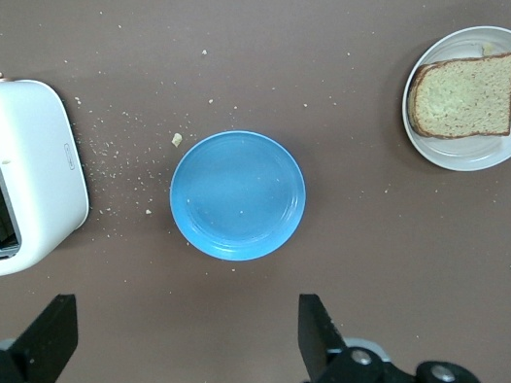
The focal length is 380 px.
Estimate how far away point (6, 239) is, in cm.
43.9
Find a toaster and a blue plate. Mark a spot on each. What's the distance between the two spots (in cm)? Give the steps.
Toaster: pixel (6, 131), depth ≈ 40.2 cm
Blue plate: pixel (239, 184), depth ≈ 56.2 cm
Gap in the image plane ≈ 27.0 cm
Depth gap = 56.2 - 40.2 = 16.0 cm
Distance = sqrt(gap in the image plane^2 + depth gap^2) = sqrt(27.0^2 + 16.0^2) = 31.4 cm
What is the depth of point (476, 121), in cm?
52.0
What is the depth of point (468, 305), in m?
0.600
